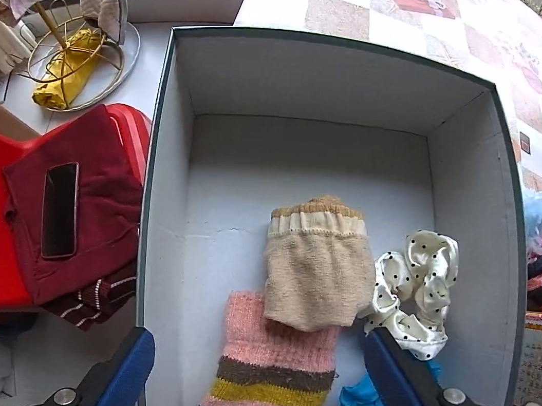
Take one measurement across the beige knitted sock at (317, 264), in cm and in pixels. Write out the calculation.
Real span ~ 6.5 cm
Opposite edges: (265, 264), (373, 264)
Apparent span = 373 - 265 = 108 px
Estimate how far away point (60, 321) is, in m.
0.738
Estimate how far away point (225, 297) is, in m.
0.216
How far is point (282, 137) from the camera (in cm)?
22.8
